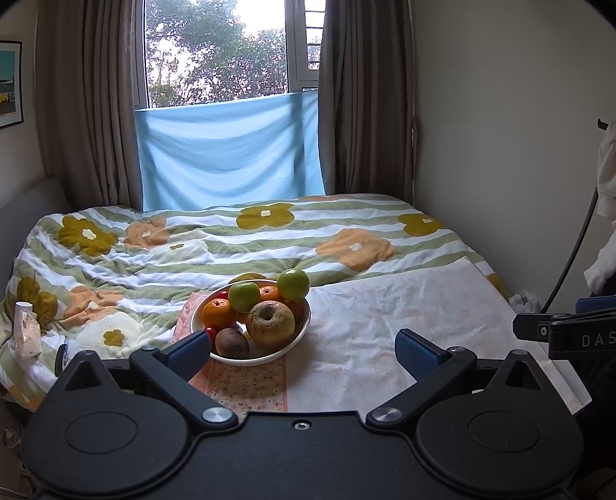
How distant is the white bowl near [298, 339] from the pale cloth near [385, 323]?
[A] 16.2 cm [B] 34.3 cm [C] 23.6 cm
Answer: A
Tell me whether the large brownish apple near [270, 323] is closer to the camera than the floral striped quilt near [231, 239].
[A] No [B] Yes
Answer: B
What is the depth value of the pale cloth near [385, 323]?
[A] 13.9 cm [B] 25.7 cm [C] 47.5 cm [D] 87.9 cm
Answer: C
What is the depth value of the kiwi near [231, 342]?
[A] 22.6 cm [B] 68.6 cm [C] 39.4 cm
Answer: C
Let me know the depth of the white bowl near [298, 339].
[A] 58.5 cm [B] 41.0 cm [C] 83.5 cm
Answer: B
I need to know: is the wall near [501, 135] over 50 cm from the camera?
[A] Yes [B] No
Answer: A
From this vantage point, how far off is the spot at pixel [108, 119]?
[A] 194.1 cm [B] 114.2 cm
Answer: B
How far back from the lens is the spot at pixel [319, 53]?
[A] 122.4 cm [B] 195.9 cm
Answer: A
